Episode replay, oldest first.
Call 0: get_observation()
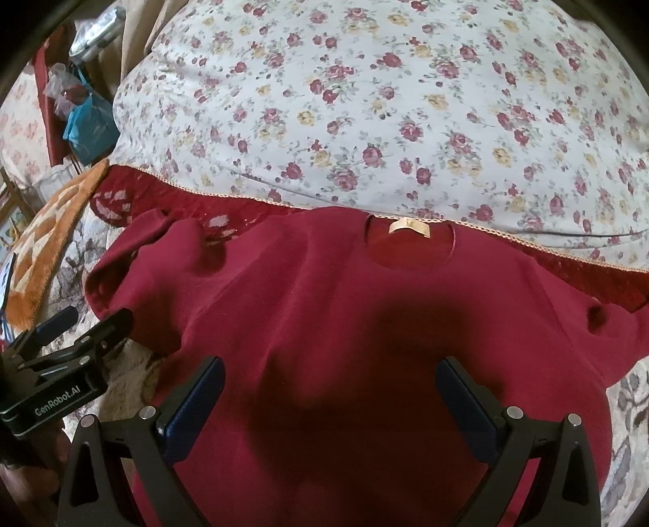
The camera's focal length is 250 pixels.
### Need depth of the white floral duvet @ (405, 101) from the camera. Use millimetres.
230 mm

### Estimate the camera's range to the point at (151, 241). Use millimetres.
291 mm

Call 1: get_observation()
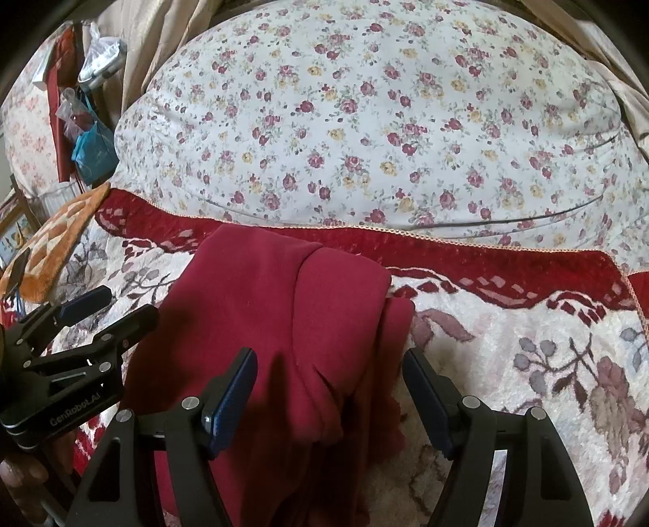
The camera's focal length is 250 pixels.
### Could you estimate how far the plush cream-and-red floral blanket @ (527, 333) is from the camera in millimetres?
208 mm

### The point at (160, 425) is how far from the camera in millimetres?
62 mm

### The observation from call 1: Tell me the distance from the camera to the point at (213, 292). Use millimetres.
177 mm

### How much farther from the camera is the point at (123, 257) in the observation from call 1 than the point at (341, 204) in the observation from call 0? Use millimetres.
83 mm

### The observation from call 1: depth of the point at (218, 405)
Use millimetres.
71 mm

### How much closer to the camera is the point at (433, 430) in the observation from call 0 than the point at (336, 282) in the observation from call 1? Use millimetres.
57 mm

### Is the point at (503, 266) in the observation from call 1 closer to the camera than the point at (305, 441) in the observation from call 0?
no

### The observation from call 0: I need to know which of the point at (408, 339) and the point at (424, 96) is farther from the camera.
the point at (424, 96)

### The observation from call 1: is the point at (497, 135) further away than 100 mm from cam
yes

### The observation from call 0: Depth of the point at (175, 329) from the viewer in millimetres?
168 mm

